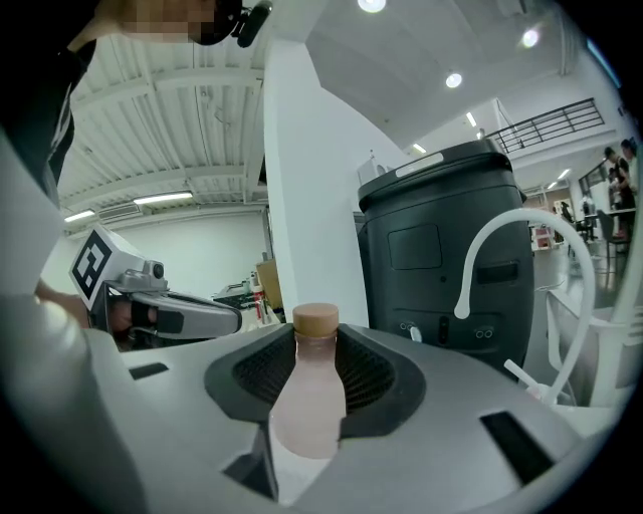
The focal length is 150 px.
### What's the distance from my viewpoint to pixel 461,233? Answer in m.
About 0.303 m from the camera.

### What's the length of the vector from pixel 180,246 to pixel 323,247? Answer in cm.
Just about 425.4 cm.

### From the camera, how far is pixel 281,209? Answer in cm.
41.3 cm, roughly.

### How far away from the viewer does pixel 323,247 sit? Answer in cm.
44.3 cm, roughly.

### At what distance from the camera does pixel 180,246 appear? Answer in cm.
Its depth is about 293.3 cm.

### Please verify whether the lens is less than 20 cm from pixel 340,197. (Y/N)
N.

